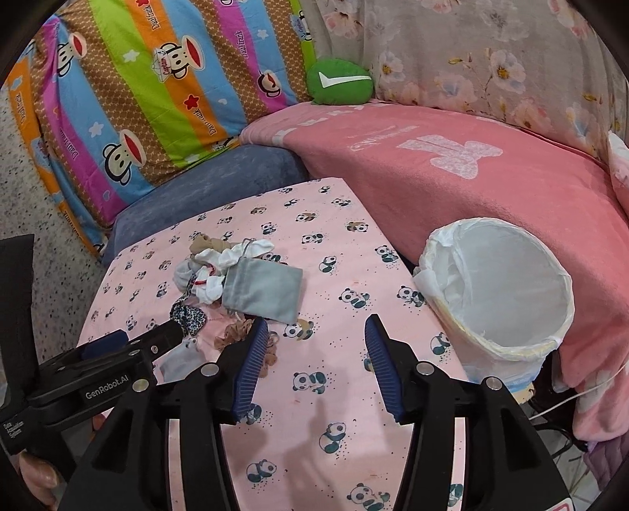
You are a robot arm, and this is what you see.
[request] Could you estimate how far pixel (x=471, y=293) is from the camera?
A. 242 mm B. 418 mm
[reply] B
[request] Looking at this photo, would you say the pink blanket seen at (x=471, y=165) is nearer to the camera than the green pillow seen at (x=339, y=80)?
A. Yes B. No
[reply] A
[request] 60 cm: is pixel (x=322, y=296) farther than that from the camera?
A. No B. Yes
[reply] A
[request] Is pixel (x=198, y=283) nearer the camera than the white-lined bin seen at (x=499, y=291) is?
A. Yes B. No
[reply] A
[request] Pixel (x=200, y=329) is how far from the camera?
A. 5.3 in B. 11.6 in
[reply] B
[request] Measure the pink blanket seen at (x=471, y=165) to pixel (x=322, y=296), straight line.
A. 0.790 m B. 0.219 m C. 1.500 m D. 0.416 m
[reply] D
